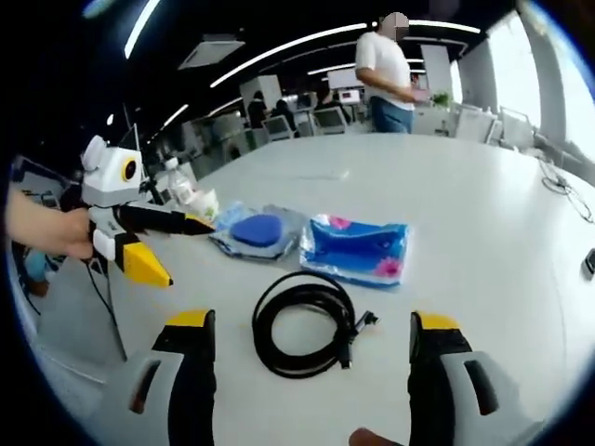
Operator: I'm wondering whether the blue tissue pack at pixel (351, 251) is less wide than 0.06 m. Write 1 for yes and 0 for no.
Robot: 0
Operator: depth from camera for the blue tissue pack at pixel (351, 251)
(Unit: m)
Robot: 0.25 m
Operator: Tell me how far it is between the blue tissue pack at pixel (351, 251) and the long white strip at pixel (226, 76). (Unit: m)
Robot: 5.53 m
